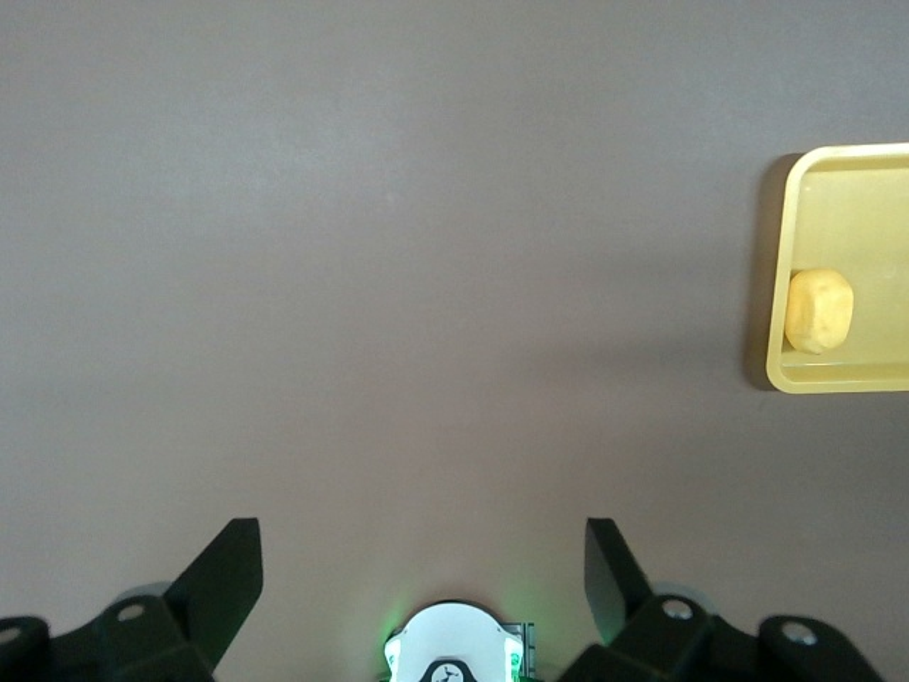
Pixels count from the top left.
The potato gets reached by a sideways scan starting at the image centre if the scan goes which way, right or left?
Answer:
Right.
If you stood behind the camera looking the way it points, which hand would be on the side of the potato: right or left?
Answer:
Right.
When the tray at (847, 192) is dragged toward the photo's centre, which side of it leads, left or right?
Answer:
Left.
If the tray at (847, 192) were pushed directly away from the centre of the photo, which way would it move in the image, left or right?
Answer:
Right.
